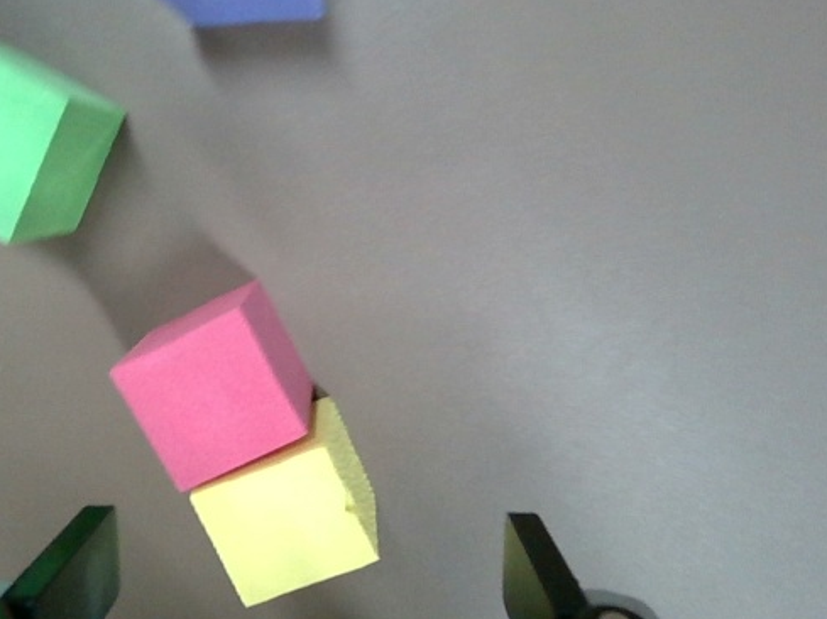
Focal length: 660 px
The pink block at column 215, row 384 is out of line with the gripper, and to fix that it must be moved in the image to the right.
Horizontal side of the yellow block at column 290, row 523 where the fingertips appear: right
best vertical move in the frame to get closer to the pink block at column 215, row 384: up
